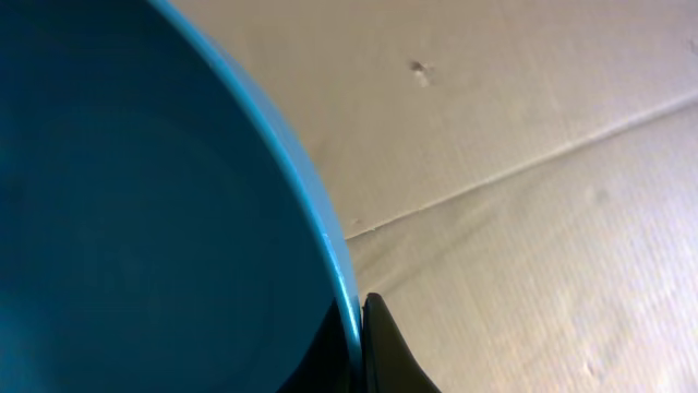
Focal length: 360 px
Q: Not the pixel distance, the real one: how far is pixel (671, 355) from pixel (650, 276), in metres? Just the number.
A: 0.079
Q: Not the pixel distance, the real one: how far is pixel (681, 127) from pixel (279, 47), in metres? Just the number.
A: 0.341
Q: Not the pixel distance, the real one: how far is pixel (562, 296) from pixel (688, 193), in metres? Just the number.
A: 0.134
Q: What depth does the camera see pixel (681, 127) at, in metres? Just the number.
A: 0.289
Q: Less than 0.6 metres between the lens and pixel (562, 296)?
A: yes
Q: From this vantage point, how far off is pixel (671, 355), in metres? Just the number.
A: 0.321
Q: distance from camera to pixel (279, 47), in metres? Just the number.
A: 0.305
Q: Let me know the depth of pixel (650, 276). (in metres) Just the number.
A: 0.311
